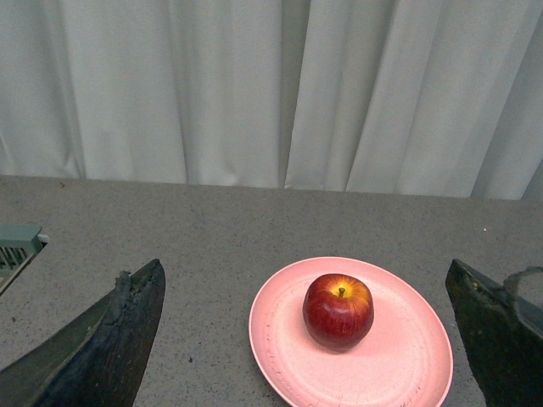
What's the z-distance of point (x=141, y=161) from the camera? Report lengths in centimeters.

67.6 cm

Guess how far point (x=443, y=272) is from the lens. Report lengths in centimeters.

51.9 cm

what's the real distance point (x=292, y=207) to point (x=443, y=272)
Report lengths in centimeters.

27.9 cm

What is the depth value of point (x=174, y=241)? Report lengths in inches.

21.5 in

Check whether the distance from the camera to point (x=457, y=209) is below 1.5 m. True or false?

True

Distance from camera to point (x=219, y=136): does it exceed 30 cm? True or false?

True

